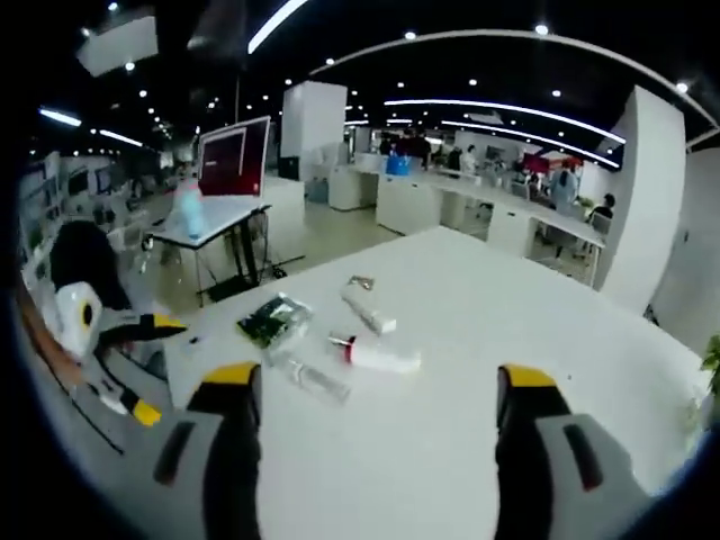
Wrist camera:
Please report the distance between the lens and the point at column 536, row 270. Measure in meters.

It's 0.774 meters away.

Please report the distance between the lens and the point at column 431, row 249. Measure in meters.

It's 0.862 meters away.

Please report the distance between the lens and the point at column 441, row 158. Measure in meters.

It's 4.741 meters away.

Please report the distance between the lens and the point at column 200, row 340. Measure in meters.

It's 0.368 meters away.

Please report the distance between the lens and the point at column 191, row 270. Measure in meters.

It's 1.503 meters away.

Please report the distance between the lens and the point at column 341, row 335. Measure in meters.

It's 0.444 meters away.

